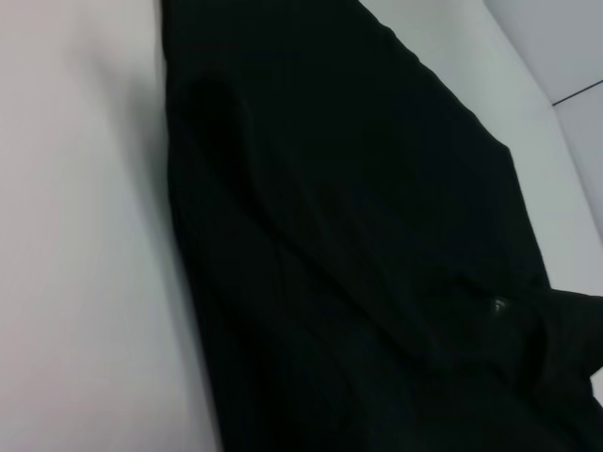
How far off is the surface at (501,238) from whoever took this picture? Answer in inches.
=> 21.2
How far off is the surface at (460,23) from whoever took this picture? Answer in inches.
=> 30.1
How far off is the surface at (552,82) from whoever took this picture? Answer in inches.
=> 41.7
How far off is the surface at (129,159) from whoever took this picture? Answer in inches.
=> 8.6
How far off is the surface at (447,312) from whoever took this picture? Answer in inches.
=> 15.2
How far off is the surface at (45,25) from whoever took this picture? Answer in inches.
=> 8.2
